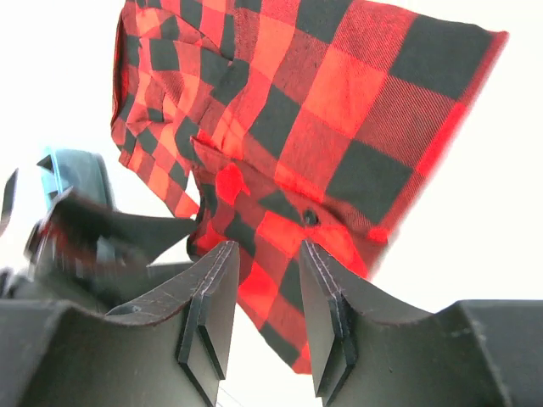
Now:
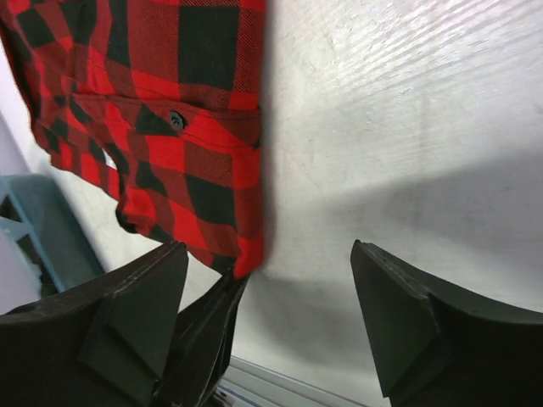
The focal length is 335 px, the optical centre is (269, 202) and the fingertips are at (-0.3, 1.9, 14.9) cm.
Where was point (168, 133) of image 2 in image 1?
[294, 221]
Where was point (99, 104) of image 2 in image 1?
[221, 161]
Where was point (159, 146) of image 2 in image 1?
[277, 224]
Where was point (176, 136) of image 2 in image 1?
[301, 227]
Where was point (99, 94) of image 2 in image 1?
[225, 154]
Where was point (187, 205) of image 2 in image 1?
[275, 278]
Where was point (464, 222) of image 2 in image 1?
out of view
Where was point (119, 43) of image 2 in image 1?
[271, 133]
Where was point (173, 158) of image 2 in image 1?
[286, 241]
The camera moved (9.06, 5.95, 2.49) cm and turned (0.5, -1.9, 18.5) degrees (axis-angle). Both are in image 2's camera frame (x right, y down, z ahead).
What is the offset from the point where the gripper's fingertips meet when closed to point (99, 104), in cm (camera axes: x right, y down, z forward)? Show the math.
Match in image 1: (221, 161)
Lens distortion: small
Corrected for the turn = (221, 161) rotated by (-0.5, 1.9, -18.5) degrees = (222, 180)
Disparity in x = 222 − 99 = 123 px
Pixels from centre = 222 − 269 = -47 px
Depth = (focal length × move right − pixels from centre × move ahead) ÷ disparity = (335 × 9.06 − (-47) × 2.49) ÷ 123 = (3035.1 − (-117.03)) ÷ 123 = 3152.13 ÷ 123 = 25.6 cm
Right of the camera ≈ -13.1 cm
Down from the camera ≈ -7.6 cm
Offset = (right, down, depth) − fingertips = (-13.1, -7.6, 25.6) − (-0.3, 1.9, 14.9) = (-12.8, -9.5, 10.7) cm
Would closing now pinch that exact spot? no
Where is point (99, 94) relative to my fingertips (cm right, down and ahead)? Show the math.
Match in image 1: (225, 154)
Lens distortion: small
Corrected for the turn = (225, 154) rotated by (-0.5, 1.9, -18.5) degrees = (224, 172)
Disparity in x = 224 − 99 = 125 px
Pixels from centre = 224 − 269 = -45 px
Depth = (focal length × move right − pixels from centre × move ahead) ÷ disparity = (335 × 9.06 − (-45) × 2.49) ÷ 125 = (3035.1 − (-112.05)) ÷ 125 = 3147.15 ÷ 125 = 25.2 cm
Right of the camera = (x − centre x) × depth ÷ focal length = (99 − 269) × 25.2 ÷ 335 = -12.8 cm
Down from the camera = (y − centre y) × depth ÷ focal length = (94 − 202) × 25.2 ÷ 335 = -8.1 cm
Offset = (right, down, depth) − fingertips = (-12.8, -8.1, 25.2) − (-0.3, 1.9, 14.9) = (-12.5, -10.0, 10.3) cm
Would closing now pinch that exact spot? no
